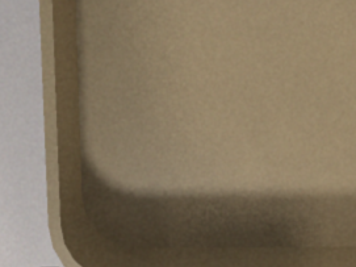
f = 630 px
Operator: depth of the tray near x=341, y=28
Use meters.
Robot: Around 0.248m.
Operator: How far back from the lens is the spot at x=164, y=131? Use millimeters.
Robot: Around 264mm.
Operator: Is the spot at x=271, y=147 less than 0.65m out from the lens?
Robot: Yes.
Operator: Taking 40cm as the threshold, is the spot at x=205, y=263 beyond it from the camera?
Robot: No.
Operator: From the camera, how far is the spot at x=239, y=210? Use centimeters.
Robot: Around 26.8cm.
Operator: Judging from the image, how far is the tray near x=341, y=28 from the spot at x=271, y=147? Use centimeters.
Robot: Around 5.7cm.
